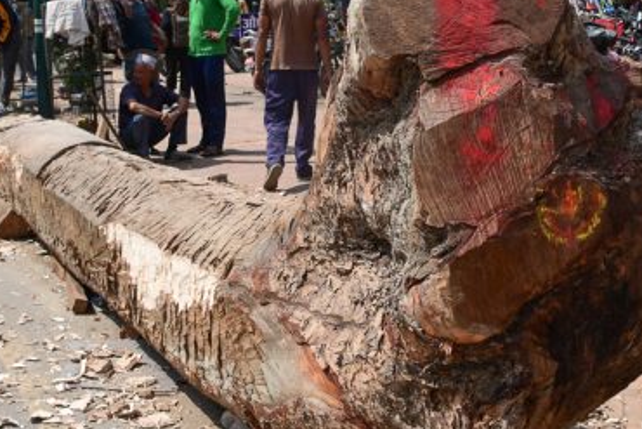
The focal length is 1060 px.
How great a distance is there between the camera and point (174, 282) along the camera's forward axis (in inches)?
157

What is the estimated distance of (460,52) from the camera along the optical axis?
7.75 ft

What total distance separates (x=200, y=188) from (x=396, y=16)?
249 centimetres

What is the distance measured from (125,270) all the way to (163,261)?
47 cm

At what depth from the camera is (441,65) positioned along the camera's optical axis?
2386mm

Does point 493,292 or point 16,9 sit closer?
point 493,292

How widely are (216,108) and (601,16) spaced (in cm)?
515

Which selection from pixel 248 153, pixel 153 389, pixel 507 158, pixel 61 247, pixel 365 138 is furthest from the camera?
pixel 248 153

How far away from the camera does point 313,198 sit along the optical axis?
3080 mm

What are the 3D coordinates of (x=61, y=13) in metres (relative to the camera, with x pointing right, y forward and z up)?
(-2.42, 9.92, 1.88)

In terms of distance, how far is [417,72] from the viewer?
2.52 meters

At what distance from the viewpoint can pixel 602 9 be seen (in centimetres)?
1390

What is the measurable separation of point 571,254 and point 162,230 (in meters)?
2.35

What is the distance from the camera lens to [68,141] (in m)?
6.53

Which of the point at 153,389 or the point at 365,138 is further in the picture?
the point at 153,389

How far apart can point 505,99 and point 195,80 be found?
24.3 ft

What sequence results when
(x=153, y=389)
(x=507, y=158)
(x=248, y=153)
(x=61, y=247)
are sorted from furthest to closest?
(x=248, y=153)
(x=61, y=247)
(x=153, y=389)
(x=507, y=158)

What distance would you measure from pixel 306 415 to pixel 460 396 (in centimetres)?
61

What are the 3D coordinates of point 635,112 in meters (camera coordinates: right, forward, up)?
(0.73, 2.42, 0.24)

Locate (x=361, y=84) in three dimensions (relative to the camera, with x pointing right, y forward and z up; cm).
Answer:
(10, 269, 33)

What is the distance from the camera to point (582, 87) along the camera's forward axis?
2383 millimetres

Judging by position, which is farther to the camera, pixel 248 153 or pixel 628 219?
pixel 248 153

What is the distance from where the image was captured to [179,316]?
3901 millimetres
